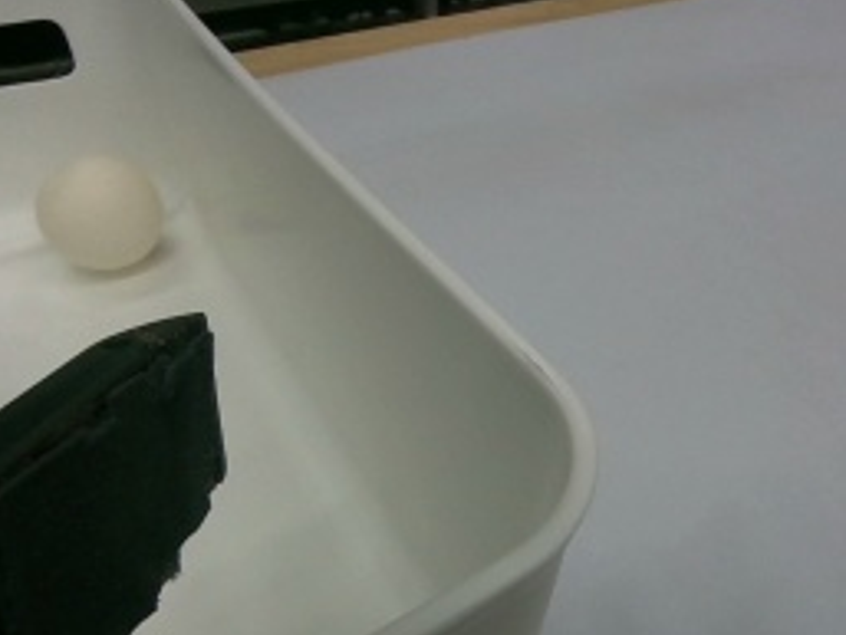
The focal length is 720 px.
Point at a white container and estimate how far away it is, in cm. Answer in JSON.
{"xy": [357, 603], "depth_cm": 17.1}
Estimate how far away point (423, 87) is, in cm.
41.1
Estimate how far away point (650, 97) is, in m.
0.416
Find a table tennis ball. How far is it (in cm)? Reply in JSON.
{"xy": [100, 199], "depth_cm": 24.6}
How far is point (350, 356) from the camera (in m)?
0.168
